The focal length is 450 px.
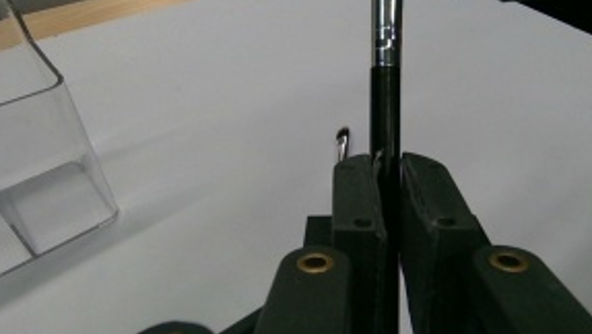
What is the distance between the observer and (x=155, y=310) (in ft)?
0.695

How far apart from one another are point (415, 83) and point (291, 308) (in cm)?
30.8

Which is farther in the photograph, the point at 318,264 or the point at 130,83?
the point at 130,83

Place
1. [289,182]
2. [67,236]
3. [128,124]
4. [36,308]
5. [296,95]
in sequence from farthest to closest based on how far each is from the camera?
[296,95] > [128,124] > [289,182] > [67,236] > [36,308]

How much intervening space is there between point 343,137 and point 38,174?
0.558 feet

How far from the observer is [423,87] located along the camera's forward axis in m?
0.338

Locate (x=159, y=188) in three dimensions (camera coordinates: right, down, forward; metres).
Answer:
(-0.077, 0.012, 0.265)

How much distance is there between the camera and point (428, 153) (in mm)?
286

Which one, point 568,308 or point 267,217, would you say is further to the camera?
point 267,217

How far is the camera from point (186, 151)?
0.938 ft

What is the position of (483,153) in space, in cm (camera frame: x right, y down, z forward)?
(12.4, -0.9, 28.6)

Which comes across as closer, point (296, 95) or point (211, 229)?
point (211, 229)

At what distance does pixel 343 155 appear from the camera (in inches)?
11.15

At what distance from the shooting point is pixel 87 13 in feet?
1.484

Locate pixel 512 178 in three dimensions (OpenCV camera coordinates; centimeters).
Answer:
(13.6, 0.7, 26.9)

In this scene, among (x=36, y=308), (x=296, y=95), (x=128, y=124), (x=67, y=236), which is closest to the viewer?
(x=36, y=308)

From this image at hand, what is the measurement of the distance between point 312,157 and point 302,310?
0.223 m

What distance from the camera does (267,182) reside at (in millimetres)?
268

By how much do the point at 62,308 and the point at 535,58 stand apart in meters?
0.387

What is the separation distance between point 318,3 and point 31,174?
314 mm

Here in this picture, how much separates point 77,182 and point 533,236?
9.29 inches

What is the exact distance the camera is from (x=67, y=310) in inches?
8.36

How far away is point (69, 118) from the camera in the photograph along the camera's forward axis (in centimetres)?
19.7
